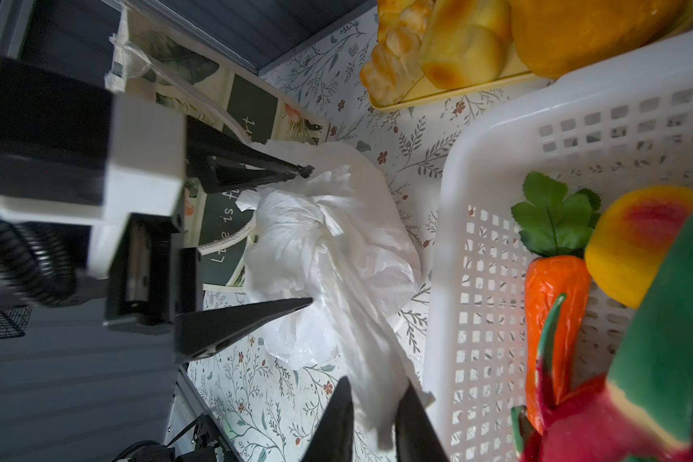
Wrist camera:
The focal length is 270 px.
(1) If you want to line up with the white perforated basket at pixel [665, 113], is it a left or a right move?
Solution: right
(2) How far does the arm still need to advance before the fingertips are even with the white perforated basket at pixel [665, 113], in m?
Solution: approx. 0.075 meters
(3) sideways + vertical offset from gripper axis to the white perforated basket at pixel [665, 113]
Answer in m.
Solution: right by 0.138 meters and up by 0.078 meters
